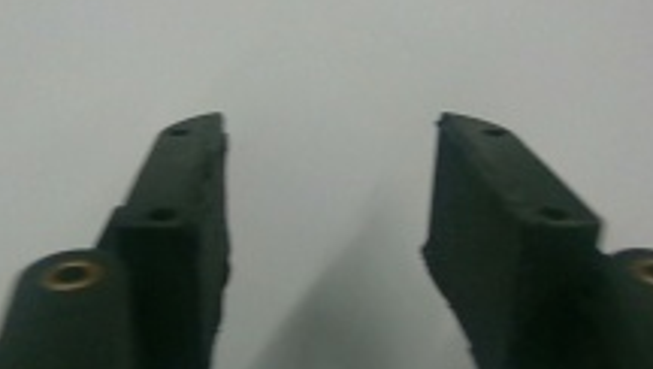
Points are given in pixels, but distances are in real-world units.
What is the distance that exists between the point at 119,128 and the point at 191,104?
18 millimetres

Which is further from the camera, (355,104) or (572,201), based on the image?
(355,104)

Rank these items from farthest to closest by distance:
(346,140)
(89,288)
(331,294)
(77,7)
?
(77,7), (346,140), (331,294), (89,288)

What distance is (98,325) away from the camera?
0.066m

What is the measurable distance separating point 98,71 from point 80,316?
104 millimetres

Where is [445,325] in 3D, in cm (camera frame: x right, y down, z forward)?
(2.2, 2.6, 12.3)

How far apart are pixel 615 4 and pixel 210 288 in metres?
0.134

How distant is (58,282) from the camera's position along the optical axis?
0.075 meters

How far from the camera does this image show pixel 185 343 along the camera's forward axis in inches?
3.22

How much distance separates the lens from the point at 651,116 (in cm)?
15.1

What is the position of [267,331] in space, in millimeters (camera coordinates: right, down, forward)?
(-11, 28, 122)

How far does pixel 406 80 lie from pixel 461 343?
0.065 m

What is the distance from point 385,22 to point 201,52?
4.7 cm

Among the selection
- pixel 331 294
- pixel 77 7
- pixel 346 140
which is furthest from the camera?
pixel 77 7

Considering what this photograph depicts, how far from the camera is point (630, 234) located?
0.134 meters

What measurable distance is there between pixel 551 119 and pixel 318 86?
53 mm

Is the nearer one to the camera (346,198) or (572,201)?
(572,201)

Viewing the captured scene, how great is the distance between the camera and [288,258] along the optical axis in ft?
0.429

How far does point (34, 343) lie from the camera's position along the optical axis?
0.064 meters

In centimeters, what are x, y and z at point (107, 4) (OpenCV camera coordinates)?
(-5.8, -4.8, 17.1)

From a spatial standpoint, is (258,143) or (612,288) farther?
(258,143)

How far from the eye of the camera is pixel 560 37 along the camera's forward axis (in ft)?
0.538

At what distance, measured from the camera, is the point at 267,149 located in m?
0.145
